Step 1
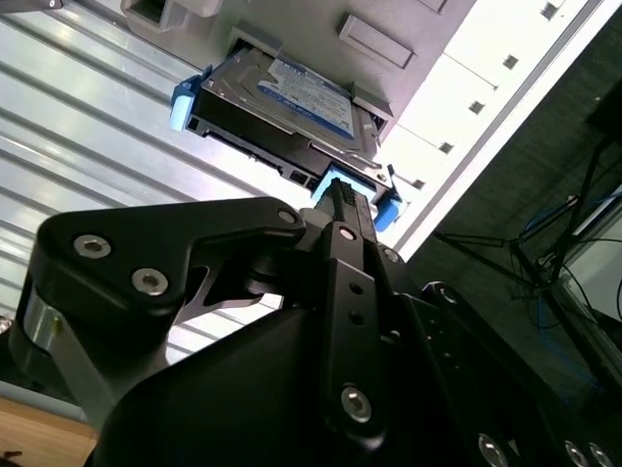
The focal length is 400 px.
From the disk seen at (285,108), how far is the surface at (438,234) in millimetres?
Around 1181 millimeters
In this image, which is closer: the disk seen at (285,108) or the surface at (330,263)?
The surface at (330,263)
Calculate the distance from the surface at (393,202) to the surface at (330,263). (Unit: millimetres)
Around 104 millimeters
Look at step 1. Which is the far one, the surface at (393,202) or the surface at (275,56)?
The surface at (275,56)
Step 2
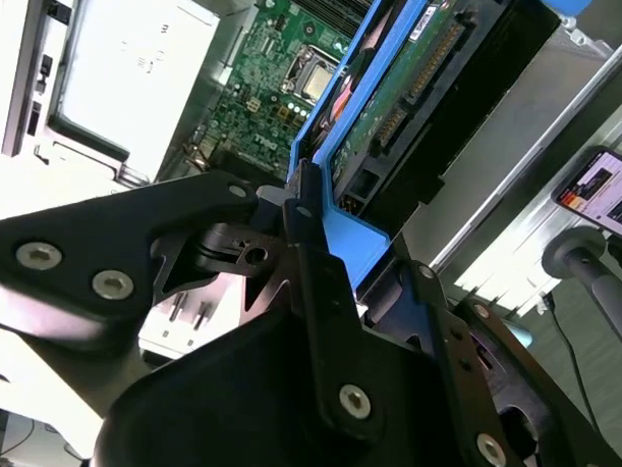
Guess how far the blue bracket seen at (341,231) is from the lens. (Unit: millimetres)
Around 127 millimeters
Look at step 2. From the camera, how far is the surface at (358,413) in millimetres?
Around 64 millimeters
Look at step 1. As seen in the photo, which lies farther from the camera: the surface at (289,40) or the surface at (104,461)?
The surface at (289,40)
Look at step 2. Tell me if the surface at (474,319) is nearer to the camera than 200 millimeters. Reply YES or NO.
YES
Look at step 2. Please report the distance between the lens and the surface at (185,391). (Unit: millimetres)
Around 61 millimeters
